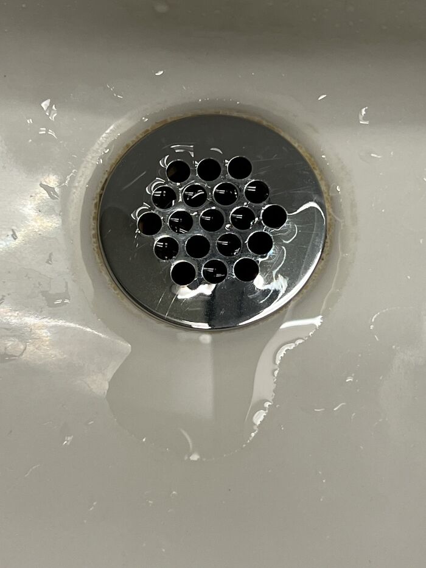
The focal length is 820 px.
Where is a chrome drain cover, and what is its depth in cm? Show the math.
Pixel: (212, 222)
Endpoints: (98, 235), (325, 209)
Apparent span = √((325 - 98)² + (235 - 209)²) = 228 px
Physical span ≈ 5.8 cm
Distance = focal length · physical span / apparent span = 820 · 5.8 / 228 = 20.9 cm
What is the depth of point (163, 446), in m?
0.195
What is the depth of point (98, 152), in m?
0.212
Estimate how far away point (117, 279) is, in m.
0.206
